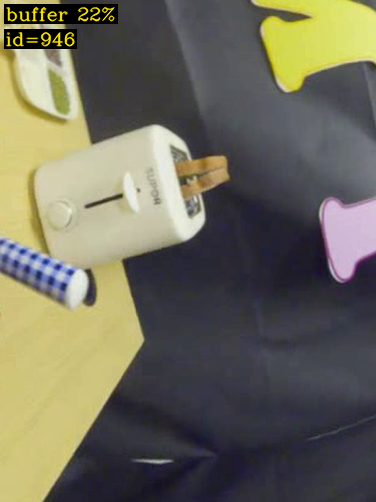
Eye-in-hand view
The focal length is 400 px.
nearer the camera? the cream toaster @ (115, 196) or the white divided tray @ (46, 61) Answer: The cream toaster.
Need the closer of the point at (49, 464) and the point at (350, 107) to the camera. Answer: The point at (49, 464).
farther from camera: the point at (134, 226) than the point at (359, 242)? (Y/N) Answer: N.
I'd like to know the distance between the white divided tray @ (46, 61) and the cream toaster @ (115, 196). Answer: 10.4 inches.
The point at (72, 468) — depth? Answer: 32.4 inches.
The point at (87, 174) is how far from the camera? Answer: 14.7 inches.
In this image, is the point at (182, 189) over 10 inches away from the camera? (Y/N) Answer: Y.
